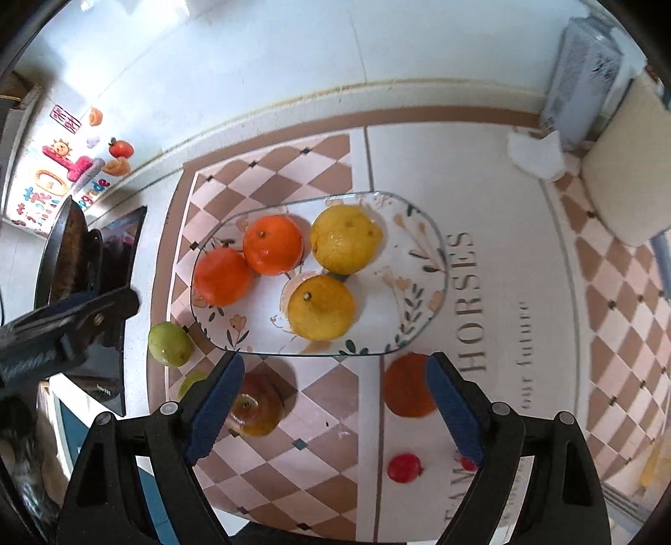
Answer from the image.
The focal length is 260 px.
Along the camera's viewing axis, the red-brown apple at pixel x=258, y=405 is 199 mm out.
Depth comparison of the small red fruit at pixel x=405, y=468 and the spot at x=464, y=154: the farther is the spot at x=464, y=154.
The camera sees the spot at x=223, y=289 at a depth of 233 mm.
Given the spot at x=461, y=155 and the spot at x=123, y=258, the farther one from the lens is the spot at x=123, y=258.
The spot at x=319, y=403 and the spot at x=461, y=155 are 325 mm apart.
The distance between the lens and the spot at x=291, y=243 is 235 mm.
